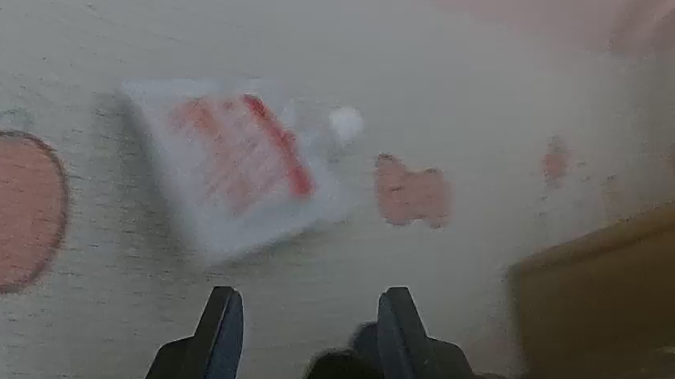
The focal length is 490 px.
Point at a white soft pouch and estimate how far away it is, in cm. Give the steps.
Position in the image: (244, 182)
Edges: (233, 83), (289, 237)
Span in the image = sqrt((289 - 233)**2 + (237 - 83)**2) = 164 px
True span ~ 6.6 cm
Depth = focal length * true span / span in the image = 490 * 6.6 / 164 = 19.7 cm
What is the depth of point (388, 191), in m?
0.243
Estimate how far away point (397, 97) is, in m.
0.272
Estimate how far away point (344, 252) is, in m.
0.215
